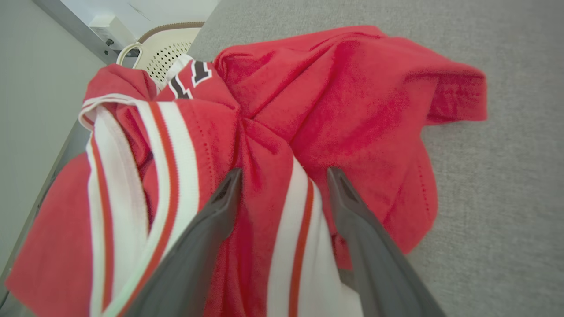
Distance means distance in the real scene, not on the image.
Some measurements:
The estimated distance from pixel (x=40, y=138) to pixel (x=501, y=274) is 0.813m.
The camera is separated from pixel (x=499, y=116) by 0.110m.
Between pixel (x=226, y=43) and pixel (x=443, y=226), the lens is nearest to pixel (x=443, y=226).
